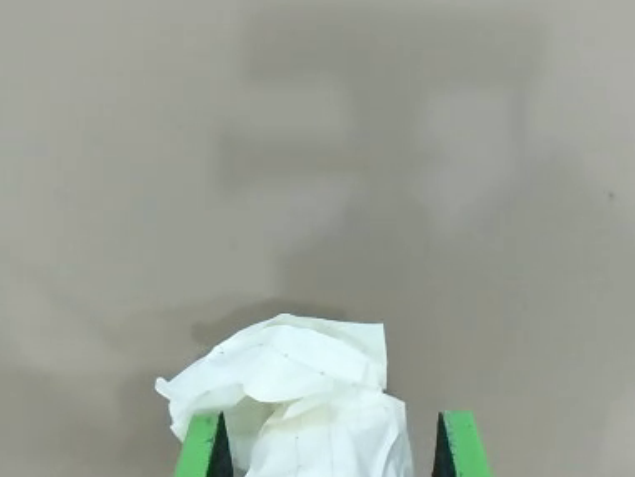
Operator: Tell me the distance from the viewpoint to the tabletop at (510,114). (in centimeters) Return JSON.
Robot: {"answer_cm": 15.3}
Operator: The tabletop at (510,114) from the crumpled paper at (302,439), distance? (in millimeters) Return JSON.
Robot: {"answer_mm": 98}
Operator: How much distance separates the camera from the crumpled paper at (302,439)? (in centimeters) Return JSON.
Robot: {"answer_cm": 12.4}
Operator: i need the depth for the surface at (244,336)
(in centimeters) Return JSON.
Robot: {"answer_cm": 13.8}
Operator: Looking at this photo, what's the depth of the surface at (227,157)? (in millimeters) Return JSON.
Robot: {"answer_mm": 160}
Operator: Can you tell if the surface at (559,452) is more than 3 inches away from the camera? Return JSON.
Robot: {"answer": true}
